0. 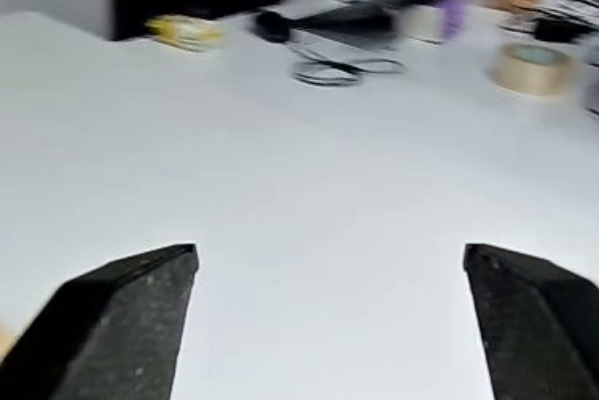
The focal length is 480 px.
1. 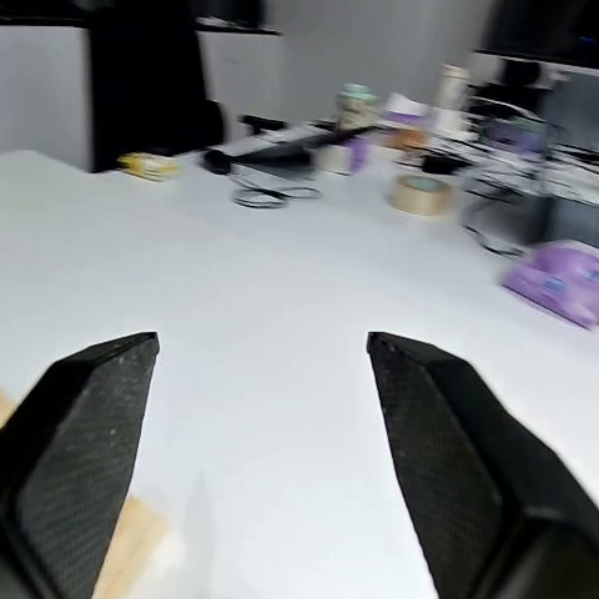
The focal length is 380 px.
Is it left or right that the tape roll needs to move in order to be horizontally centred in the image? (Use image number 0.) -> left
